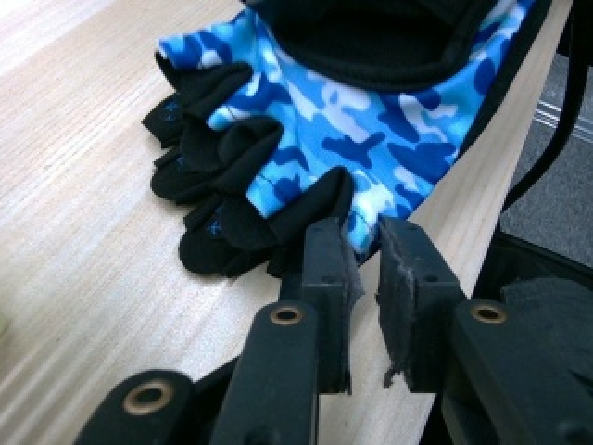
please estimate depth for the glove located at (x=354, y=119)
Looks like 11.3 cm.

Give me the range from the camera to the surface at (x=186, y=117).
Roughly 10.4 cm from the viewpoint.

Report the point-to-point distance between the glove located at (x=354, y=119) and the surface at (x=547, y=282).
Best guess: 18.1 cm.

